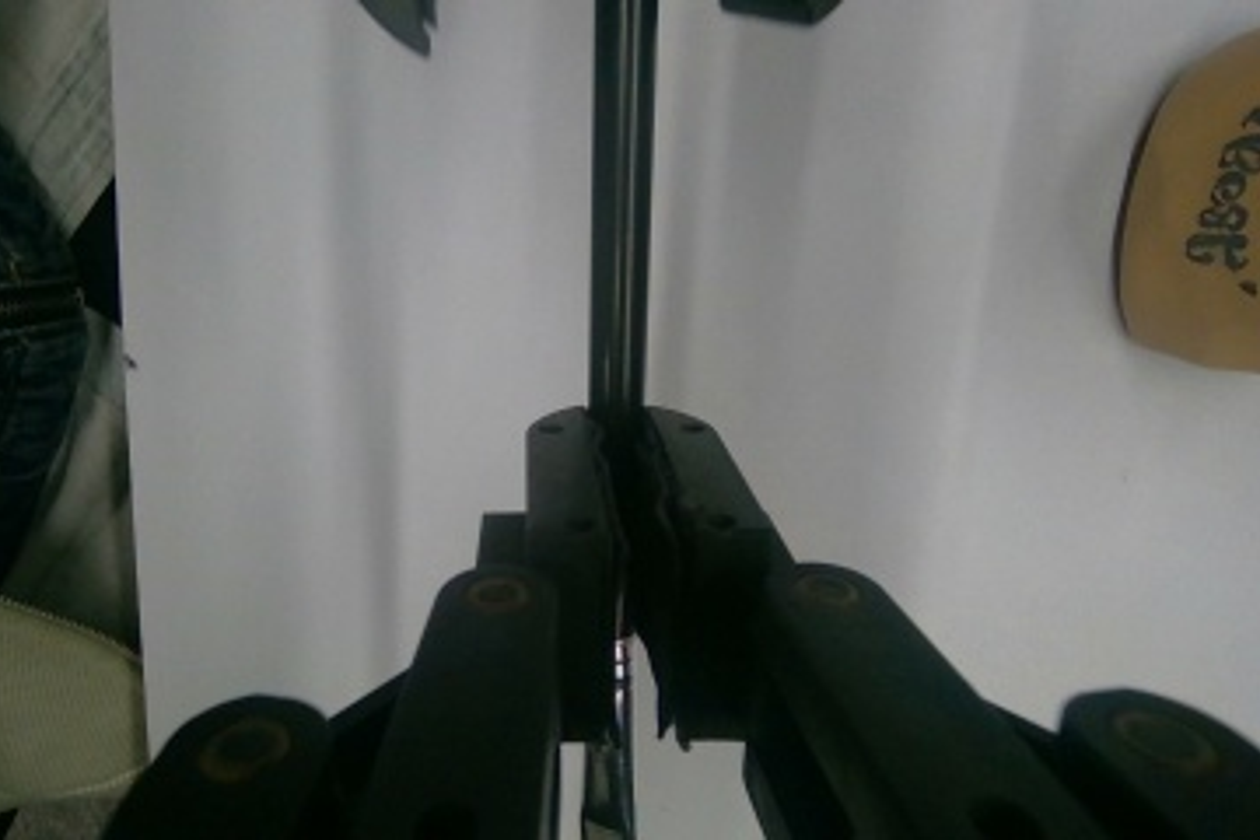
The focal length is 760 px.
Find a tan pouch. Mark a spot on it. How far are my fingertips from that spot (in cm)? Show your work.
Where the fingertips would meet: pixel (608, 464), depth ≈ 11.2 cm
Tan pouch: pixel (1205, 211), depth ≈ 17.0 cm
Forward = object depth − fingertip depth = 17.0 − 11.2 = 5.8 cm
Right of the fingertips ≈ 13.9 cm
Down from the fingertips ≈ -5.3 cm
Distance = √(forward² + right² + down²) = √(5.8² + 13.9² + (-5.3)²) = 16.0 cm
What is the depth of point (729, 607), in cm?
7.0
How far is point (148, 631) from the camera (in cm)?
20.2
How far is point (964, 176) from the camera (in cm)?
19.2
